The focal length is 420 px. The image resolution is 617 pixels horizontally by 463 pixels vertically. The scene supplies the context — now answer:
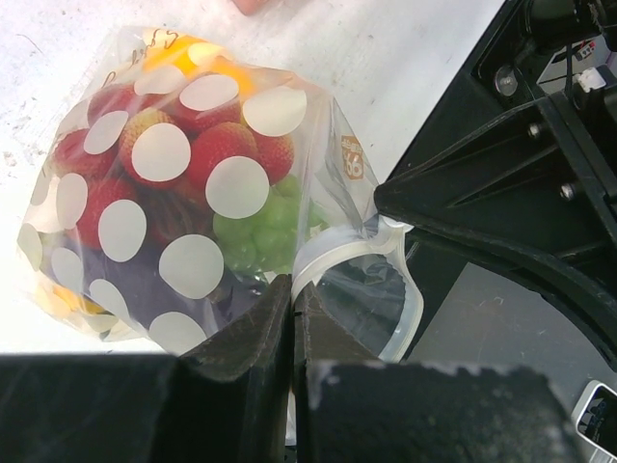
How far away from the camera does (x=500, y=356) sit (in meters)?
0.492

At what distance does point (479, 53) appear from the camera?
428 mm

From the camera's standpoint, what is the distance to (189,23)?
0.328 meters

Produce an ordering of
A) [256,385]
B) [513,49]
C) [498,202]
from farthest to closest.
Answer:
[513,49]
[498,202]
[256,385]

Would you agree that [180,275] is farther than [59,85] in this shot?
No

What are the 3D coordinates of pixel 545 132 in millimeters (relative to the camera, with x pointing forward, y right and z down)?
(159, 91, -38)

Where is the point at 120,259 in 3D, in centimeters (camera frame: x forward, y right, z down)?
(19.7, -8.9, 1.4)

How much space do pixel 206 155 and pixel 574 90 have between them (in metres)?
0.149

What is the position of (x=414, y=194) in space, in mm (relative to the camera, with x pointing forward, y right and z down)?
(188, 47, -17)

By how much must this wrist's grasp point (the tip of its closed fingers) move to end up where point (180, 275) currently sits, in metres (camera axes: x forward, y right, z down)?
(0.035, -0.052, 0.001)

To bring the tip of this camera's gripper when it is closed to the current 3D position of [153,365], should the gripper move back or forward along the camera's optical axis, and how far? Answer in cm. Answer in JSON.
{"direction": "back", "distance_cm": 11.6}

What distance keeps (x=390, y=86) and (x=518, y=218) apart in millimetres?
272

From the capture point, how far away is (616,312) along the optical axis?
0.424 feet

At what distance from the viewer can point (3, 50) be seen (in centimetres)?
28.8

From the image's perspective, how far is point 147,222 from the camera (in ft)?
0.635

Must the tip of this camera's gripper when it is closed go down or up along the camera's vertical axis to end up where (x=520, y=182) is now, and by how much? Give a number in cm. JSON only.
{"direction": "up", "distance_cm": 3.8}

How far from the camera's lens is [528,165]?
159 mm

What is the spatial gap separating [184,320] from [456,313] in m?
0.352

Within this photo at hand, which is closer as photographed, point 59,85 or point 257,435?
point 257,435

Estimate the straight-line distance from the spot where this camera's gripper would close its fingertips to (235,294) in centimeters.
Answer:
4.0

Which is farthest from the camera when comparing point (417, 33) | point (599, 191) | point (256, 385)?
point (417, 33)

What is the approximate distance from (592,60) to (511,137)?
0.429 m

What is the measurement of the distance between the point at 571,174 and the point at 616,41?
0.989 feet

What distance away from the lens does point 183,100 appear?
20.7 centimetres

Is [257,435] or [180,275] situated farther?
[180,275]

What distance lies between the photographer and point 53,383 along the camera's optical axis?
3.1cm

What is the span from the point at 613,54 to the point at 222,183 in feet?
1.775
